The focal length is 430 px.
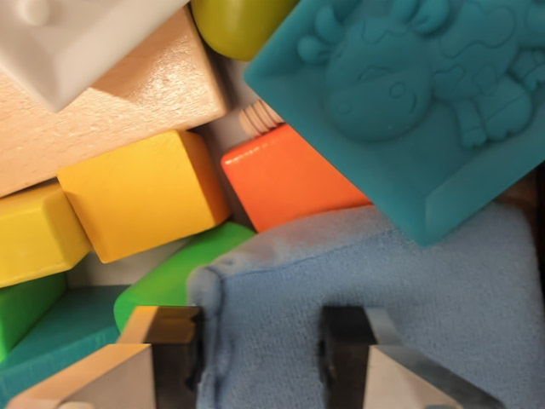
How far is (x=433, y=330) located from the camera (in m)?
0.10

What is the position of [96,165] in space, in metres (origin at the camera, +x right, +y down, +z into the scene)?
(-0.046, -0.010, 0.131)

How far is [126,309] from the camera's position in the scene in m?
0.13

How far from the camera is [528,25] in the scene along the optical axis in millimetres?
76

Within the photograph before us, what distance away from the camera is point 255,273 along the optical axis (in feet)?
0.36

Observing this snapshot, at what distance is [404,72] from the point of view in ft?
0.27

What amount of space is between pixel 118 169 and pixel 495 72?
0.10 meters

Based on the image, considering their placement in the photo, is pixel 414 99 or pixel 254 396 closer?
pixel 414 99

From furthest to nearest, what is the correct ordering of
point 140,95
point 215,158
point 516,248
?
point 215,158 → point 140,95 → point 516,248

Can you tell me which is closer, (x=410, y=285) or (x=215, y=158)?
(x=410, y=285)

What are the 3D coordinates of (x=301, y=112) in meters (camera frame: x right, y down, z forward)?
(0.007, -0.017, 0.088)

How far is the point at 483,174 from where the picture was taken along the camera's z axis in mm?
87

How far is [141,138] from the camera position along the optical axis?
0.13m

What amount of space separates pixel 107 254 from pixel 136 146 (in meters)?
0.04

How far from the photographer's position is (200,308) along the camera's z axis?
0.10 metres

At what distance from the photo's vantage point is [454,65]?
0.265ft

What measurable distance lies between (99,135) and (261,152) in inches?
1.80

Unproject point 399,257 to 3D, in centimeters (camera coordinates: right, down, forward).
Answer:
(3.2, 1.3, 10.7)

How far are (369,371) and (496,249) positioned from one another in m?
0.04

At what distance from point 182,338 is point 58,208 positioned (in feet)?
0.21

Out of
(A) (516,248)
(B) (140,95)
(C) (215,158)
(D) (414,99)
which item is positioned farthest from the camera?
(C) (215,158)

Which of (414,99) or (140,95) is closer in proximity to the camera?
(414,99)
